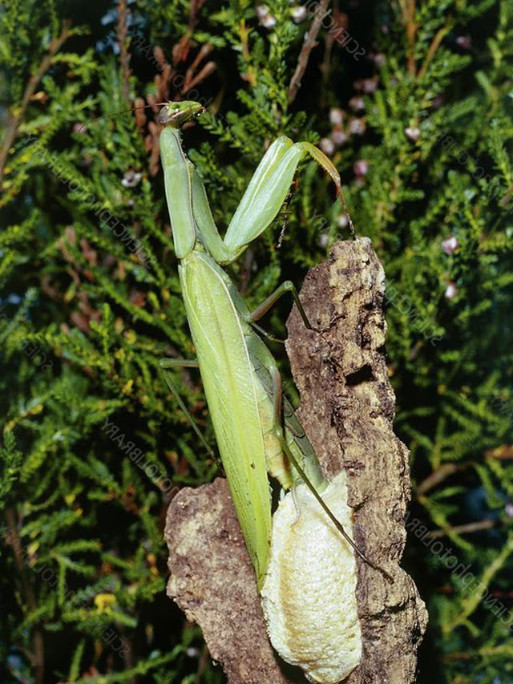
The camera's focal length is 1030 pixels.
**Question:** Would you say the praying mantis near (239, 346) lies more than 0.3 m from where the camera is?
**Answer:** no

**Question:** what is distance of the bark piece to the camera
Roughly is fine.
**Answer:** 0.15 m

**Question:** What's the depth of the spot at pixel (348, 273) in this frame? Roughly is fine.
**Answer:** 0.15 m

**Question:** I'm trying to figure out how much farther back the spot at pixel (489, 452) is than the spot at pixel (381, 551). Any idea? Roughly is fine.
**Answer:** 0.07 m

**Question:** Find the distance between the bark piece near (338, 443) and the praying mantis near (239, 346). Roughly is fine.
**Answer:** 0.02 m

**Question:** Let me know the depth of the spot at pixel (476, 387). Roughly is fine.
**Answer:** 0.21 m

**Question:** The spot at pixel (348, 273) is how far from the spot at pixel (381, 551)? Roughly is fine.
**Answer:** 0.04 m

